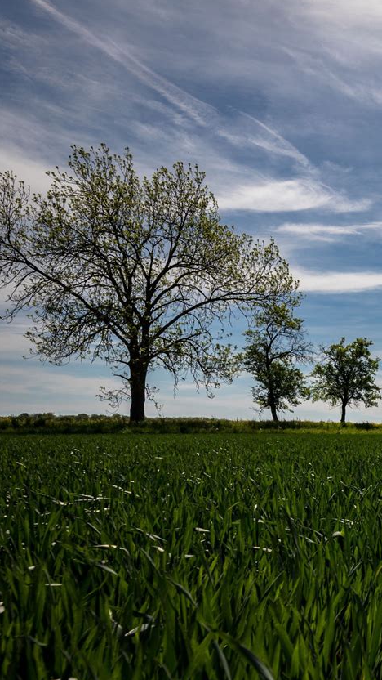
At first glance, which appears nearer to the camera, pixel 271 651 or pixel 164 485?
pixel 271 651

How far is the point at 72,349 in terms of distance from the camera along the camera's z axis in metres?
29.9

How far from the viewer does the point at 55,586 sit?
195 cm

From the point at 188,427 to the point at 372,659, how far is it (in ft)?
89.8

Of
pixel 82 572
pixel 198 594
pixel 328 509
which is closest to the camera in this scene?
pixel 198 594

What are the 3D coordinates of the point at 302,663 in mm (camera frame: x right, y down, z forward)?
(279, 808, 1358)

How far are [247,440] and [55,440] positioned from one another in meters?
4.69

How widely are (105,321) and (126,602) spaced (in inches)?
1139

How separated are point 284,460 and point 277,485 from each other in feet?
9.75

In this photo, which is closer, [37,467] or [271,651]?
[271,651]

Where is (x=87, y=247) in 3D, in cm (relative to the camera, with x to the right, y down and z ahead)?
(-577, -518, 3028)

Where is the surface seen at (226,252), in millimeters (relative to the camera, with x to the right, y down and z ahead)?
(2072, -5076, 31636)

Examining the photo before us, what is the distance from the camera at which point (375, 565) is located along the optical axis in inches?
92.8

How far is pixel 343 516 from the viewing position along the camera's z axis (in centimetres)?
352

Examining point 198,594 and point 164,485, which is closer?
point 198,594

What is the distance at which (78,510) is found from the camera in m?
3.20

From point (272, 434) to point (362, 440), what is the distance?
6.21m

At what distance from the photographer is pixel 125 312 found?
29477 millimetres

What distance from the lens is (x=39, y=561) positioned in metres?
2.02

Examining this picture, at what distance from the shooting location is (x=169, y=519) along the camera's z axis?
3.13 metres

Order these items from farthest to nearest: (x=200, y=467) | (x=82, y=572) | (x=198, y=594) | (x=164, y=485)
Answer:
(x=200, y=467) → (x=164, y=485) → (x=82, y=572) → (x=198, y=594)

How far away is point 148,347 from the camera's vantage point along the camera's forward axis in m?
30.6

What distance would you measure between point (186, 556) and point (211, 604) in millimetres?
522
